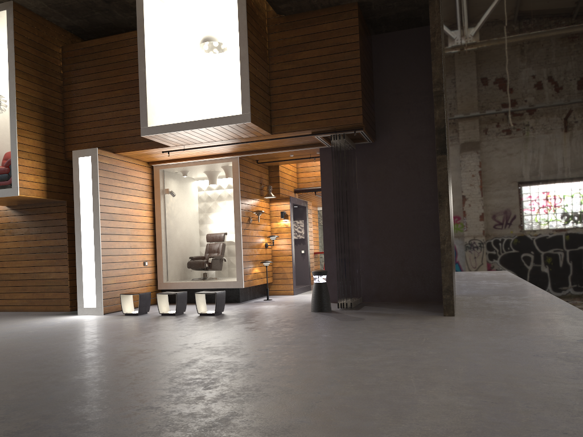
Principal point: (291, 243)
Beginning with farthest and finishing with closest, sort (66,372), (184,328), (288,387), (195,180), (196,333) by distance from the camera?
(195,180), (184,328), (196,333), (66,372), (288,387)

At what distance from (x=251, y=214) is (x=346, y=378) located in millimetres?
7157

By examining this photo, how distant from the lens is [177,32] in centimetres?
948

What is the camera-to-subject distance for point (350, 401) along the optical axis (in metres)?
3.38

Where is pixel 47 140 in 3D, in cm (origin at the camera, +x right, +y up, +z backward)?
(-470, 198, -971)

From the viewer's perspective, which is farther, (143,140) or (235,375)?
(143,140)

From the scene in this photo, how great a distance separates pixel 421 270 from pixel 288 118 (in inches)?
144

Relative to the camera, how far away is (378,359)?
462 centimetres

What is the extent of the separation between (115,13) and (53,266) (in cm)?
513

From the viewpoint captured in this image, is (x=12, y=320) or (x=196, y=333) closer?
(x=196, y=333)

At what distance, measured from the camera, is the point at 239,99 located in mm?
9786

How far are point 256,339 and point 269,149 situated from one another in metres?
5.00

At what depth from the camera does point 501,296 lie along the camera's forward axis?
9729 millimetres

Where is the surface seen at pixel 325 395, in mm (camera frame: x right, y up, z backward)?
(243, -1067, -3550)

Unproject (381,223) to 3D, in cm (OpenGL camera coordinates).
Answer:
(171, 39, -954)

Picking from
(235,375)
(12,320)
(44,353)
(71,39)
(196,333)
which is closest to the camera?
(235,375)

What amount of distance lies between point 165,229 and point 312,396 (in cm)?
814

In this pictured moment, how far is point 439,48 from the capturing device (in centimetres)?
712

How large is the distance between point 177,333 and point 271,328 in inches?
49.2

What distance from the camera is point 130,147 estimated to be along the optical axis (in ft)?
31.6

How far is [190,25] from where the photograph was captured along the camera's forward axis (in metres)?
9.98

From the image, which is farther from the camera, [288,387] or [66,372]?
[66,372]

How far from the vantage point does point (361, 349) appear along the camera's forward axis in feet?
16.8
